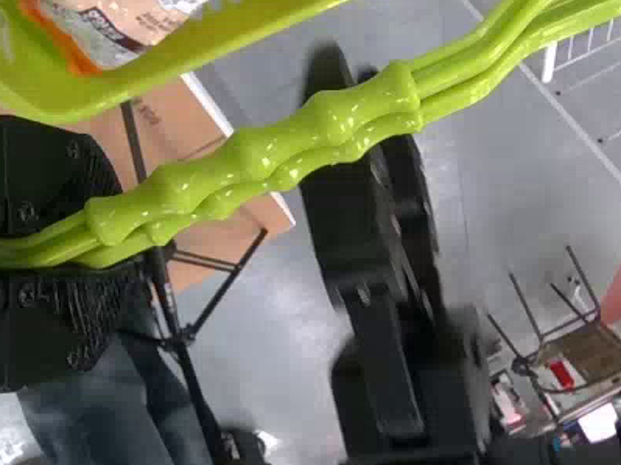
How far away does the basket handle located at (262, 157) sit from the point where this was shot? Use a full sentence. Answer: In camera coordinates, the basket handle located at (262, 157) has a depth of 150 mm.
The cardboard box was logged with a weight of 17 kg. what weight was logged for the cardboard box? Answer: The cardboard box was logged at 17 kg.
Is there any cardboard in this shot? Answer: Yes, there's a brown cardboard box on the floor.
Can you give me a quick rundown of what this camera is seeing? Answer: Glossy lime-green plastic bars with a bumpy grip section cross the view, with dark gripper parts in front of them and at the left edge. Below are a grey floor, a brown cardboard box and thin black metal legs or poles. Someone's blue jeans show at the lower left, and a cluttered rack or chair-like frame sits at the lower right.
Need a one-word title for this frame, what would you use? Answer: Handles
